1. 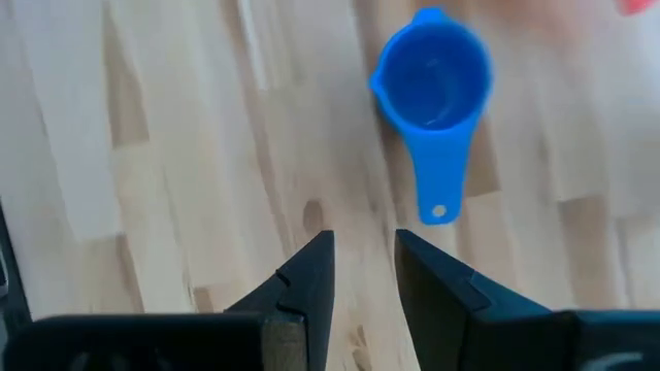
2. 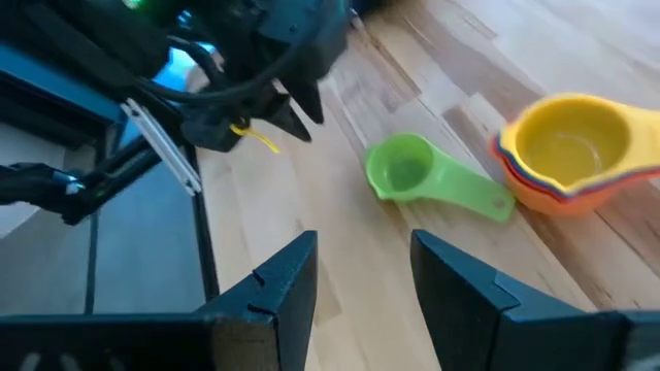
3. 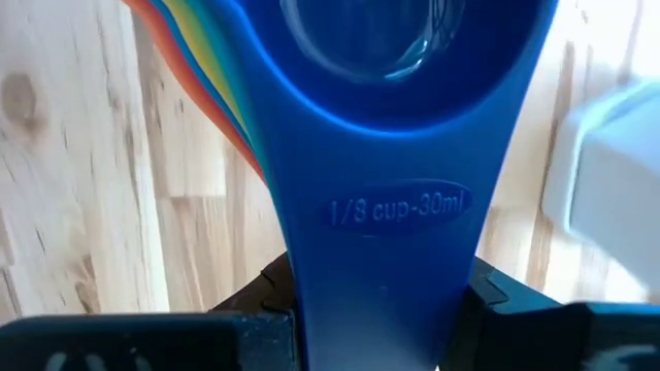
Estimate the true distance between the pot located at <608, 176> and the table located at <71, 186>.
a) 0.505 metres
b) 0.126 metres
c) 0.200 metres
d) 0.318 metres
d
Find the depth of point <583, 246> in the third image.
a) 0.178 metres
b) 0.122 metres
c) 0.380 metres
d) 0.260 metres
d
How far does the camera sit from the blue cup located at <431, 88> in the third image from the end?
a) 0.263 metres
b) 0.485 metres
a
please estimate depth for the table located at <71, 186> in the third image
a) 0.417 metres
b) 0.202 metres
b
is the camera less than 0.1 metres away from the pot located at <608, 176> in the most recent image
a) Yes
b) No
b
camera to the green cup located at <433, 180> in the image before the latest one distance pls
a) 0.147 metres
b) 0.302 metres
b
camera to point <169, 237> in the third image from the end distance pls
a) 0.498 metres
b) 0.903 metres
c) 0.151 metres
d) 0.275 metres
d
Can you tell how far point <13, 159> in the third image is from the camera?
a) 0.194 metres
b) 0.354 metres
a
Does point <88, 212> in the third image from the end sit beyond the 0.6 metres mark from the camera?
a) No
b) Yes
a
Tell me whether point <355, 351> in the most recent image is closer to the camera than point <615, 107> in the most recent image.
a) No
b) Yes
b
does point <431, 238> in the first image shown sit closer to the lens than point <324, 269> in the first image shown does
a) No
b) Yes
a
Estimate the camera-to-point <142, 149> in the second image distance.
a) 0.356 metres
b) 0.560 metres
b
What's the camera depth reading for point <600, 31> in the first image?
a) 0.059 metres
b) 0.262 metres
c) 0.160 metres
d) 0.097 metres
b
